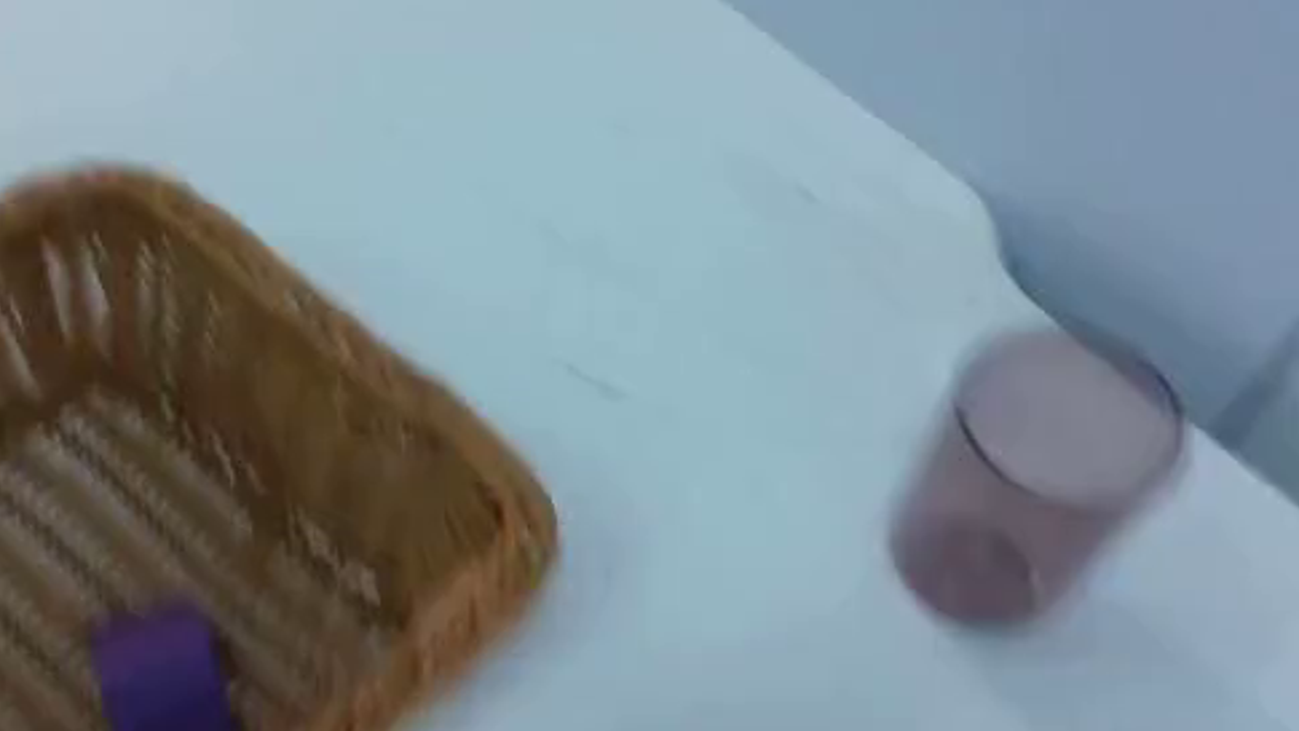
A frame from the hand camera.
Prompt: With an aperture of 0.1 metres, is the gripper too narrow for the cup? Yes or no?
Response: No.

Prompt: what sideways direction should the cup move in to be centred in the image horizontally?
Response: Left.

